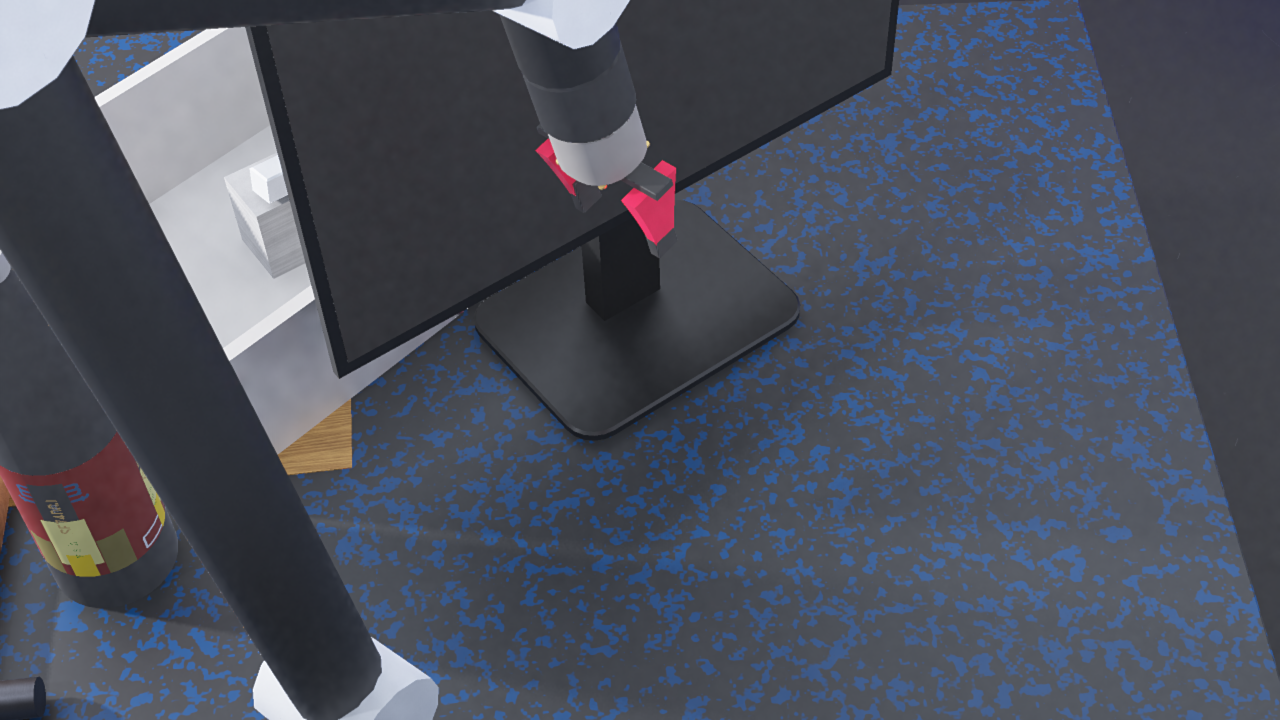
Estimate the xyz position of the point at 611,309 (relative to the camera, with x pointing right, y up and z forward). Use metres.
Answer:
(-0.022, 0.039, 1.342)

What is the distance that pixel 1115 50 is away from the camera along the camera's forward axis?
249.3cm

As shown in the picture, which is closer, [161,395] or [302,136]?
[161,395]

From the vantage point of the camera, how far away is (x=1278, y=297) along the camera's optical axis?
2.175 meters

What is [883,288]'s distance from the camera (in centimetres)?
137.3

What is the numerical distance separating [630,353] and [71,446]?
433 millimetres

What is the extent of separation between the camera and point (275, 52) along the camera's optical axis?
3.170ft

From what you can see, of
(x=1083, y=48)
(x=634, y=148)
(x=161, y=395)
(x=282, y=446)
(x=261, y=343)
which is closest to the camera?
(x=161, y=395)

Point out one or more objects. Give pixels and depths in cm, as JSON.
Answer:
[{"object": "monitor", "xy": [483, 211], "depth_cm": 116.0}]

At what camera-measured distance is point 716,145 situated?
127.7cm

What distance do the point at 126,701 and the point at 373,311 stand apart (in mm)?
309

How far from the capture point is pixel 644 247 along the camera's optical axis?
131.8 cm

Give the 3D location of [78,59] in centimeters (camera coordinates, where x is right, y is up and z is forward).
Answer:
(-51.8, 27.7, 158.7)

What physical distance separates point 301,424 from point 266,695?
32.5 centimetres

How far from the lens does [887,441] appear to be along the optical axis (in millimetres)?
1274

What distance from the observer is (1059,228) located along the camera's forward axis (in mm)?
1411

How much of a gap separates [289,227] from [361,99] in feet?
1.185

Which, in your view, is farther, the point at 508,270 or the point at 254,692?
the point at 508,270
